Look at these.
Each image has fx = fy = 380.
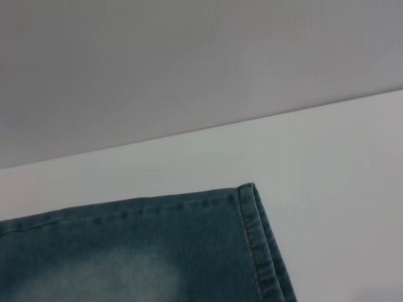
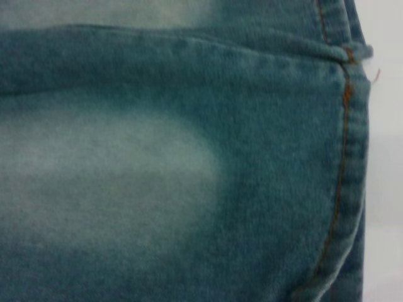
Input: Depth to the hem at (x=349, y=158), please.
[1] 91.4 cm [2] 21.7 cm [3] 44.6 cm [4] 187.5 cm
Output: 2
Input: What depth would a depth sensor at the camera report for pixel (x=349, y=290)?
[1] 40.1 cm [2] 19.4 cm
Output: 2
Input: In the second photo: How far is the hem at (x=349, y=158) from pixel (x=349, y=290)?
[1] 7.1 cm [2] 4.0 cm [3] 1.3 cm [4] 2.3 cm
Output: 1
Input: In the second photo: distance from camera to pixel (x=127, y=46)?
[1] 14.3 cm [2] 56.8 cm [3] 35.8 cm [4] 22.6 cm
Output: 4
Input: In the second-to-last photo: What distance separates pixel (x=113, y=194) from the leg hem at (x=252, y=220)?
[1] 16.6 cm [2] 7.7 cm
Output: 1
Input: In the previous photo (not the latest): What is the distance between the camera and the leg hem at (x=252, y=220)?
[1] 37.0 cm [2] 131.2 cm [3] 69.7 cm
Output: 1
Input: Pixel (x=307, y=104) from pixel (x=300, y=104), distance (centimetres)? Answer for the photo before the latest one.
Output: 0.8 cm
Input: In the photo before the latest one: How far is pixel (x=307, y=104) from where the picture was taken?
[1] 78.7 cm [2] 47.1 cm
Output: 2
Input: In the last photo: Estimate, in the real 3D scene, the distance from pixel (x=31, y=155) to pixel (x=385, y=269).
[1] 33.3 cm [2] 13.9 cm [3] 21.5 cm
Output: 3
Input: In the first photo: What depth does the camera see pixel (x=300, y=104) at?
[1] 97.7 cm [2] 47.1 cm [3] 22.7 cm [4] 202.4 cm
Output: 2
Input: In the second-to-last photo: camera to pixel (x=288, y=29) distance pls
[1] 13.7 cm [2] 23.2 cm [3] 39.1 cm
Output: 3
